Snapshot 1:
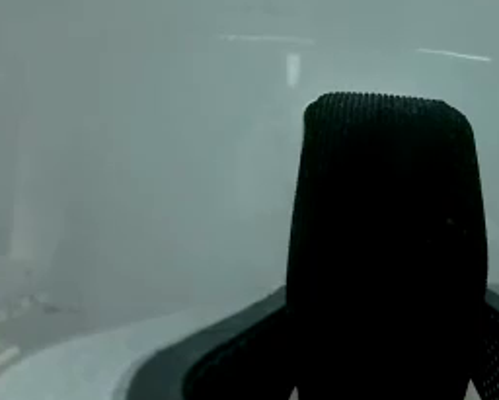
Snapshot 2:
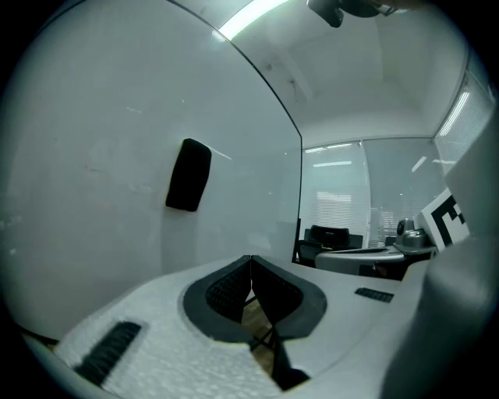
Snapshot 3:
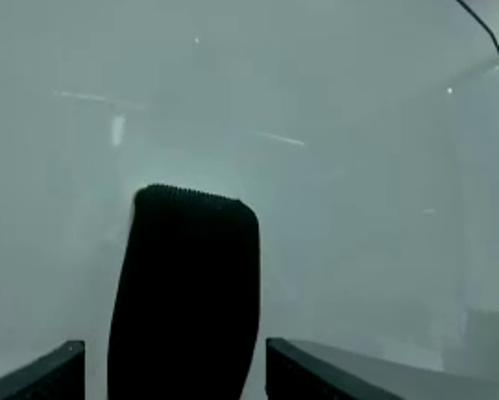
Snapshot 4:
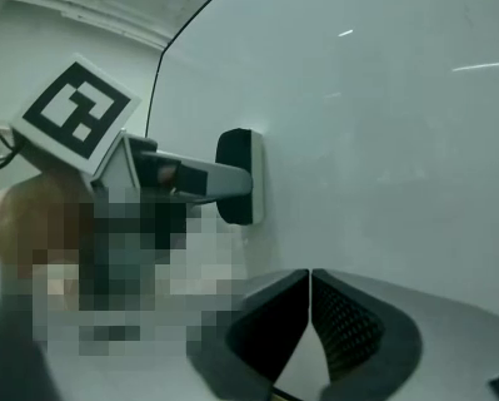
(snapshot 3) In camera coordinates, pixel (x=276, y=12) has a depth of 17.7 cm.
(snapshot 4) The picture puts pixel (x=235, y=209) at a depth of 22.2 cm.
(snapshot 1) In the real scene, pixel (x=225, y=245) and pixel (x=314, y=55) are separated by 7.2 cm, point to point.
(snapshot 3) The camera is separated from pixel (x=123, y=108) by 11.8 cm.
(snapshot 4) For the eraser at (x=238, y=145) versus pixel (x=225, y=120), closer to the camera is the eraser at (x=238, y=145).
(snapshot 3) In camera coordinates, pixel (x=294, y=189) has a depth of 15.5 cm.
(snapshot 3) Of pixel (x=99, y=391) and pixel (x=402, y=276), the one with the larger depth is pixel (x=402, y=276).
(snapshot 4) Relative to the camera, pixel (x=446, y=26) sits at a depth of 6.2 cm.
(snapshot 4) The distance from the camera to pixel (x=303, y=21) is 16.8 cm.
